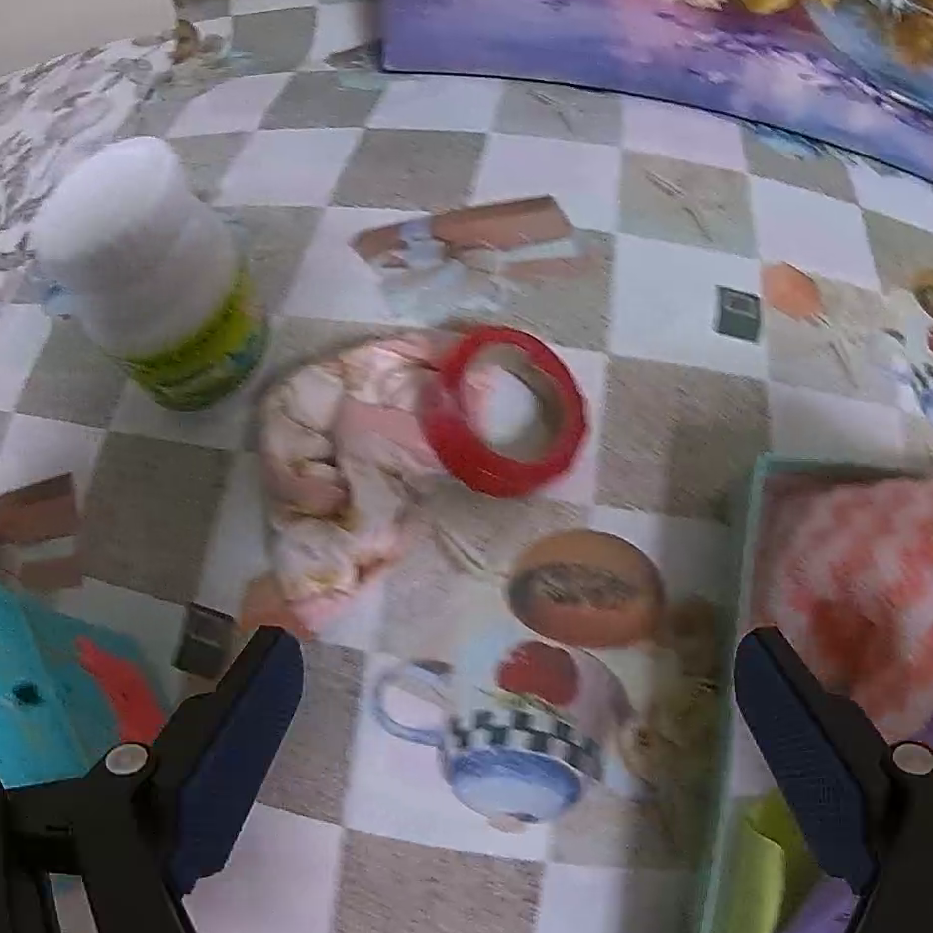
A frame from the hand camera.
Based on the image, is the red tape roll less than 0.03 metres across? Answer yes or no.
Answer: no
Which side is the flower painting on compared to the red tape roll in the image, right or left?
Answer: right
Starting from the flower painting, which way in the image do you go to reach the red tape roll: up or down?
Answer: down
